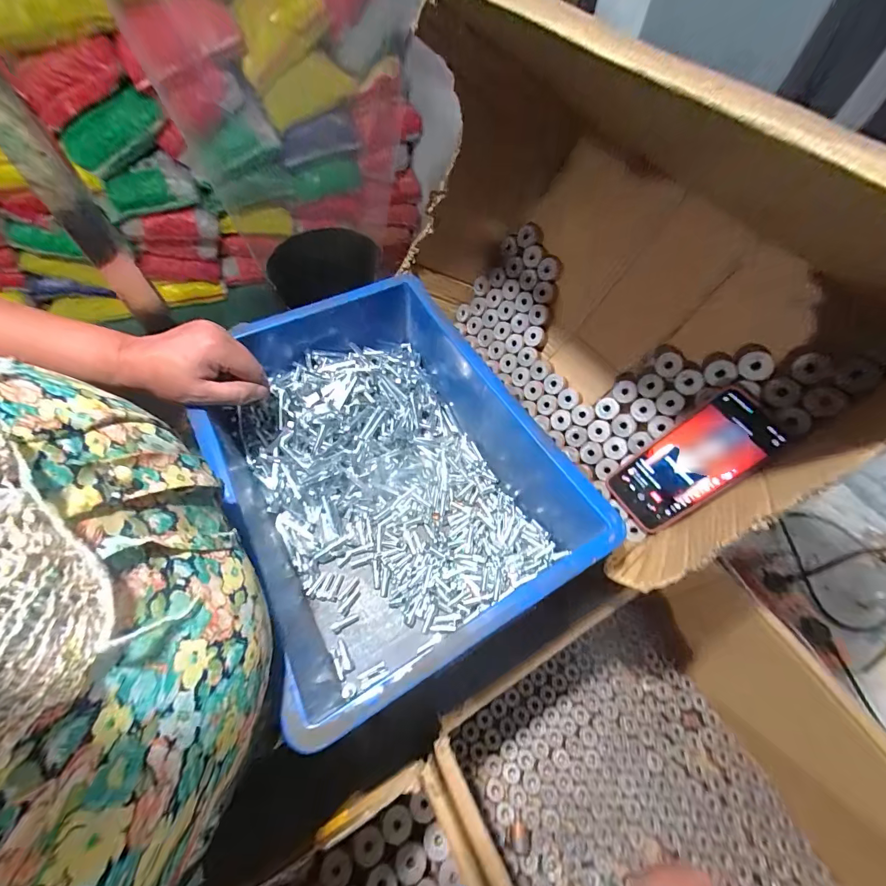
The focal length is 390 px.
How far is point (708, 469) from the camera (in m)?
0.408
